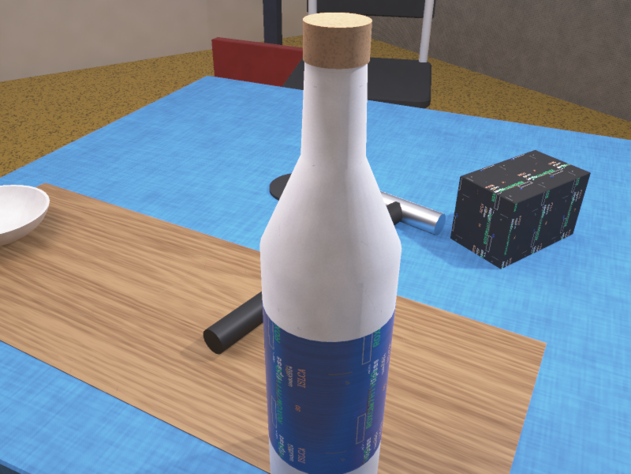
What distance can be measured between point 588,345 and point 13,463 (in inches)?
18.71

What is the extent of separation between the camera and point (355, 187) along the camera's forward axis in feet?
0.906

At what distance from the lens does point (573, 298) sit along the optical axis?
1.898 ft

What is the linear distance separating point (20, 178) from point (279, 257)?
24.85 inches

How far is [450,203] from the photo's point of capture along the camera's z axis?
741mm

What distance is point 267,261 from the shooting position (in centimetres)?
29.6

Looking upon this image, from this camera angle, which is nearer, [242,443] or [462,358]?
[242,443]

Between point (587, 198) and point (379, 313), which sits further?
point (587, 198)

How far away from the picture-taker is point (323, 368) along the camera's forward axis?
31.0 centimetres

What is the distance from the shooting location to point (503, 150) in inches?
34.83

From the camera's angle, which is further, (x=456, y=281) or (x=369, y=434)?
(x=456, y=281)

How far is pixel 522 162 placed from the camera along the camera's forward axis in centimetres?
65.7

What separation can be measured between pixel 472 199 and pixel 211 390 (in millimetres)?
337

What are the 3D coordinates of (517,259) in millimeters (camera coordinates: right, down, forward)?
(218, 24, 629)

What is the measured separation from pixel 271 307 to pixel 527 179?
41.1cm

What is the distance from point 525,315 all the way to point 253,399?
272mm

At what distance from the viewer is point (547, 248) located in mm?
655

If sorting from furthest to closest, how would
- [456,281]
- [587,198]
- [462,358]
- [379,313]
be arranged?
[587,198] → [456,281] → [462,358] → [379,313]

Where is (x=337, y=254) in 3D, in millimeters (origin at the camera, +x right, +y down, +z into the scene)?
(11, 9, 278)

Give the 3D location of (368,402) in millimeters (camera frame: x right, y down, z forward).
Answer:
(31, 95, 336)

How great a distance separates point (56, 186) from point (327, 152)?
0.611m

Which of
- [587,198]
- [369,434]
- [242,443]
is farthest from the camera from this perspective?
[587,198]

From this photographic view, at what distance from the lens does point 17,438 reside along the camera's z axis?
0.429 metres
